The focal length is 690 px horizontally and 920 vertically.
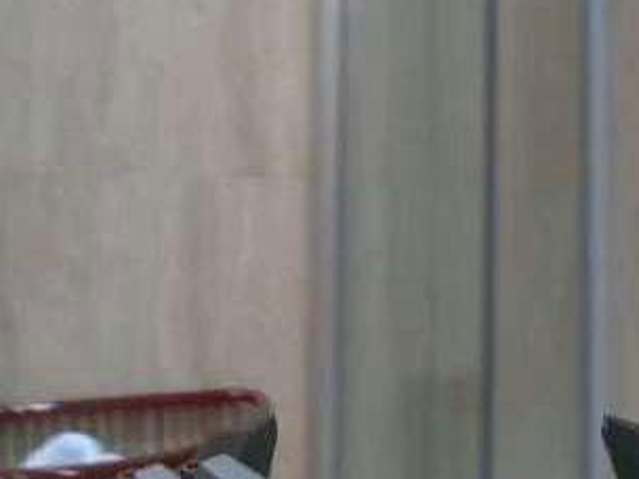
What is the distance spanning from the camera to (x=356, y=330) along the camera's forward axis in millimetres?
776

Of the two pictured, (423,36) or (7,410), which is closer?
(423,36)

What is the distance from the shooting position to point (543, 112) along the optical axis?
491 mm

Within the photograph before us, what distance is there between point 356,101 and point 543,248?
341 mm

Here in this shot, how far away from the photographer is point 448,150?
593 mm

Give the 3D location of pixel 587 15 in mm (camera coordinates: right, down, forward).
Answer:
(191, -119, 465)

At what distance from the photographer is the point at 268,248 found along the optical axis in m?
0.85

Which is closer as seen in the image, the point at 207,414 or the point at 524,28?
the point at 524,28

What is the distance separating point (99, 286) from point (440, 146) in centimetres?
41.2

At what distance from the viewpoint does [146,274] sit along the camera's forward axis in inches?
32.04

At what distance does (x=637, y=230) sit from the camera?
1.02 metres

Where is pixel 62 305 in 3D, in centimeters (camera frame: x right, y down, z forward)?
(-27.4, 5.3, 79.3)

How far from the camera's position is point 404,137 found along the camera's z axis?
26.57 inches

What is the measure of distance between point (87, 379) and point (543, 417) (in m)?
0.52

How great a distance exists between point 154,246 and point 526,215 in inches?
18.20

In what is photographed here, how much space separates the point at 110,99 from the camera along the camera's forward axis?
804 millimetres

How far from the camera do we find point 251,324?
841 mm

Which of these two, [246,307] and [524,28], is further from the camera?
[246,307]

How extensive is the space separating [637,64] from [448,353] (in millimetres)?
644

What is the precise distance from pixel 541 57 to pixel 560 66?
1.8 centimetres

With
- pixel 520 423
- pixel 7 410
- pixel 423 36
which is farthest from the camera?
pixel 7 410

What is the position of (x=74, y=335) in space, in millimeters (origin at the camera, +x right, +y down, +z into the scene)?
(-261, 77, 796)

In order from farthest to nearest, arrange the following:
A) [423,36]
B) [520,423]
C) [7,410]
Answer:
[7,410] > [423,36] > [520,423]
